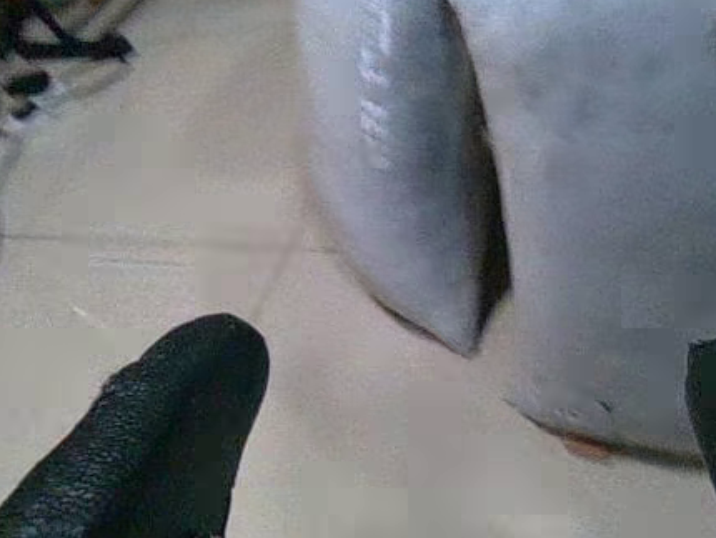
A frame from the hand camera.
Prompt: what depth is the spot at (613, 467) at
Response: 0.596m

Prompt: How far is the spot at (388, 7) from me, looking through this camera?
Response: 0.515m

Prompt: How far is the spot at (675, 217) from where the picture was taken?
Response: 0.392m

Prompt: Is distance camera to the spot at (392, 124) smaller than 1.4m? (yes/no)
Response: Yes

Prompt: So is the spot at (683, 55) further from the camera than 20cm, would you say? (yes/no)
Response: Yes

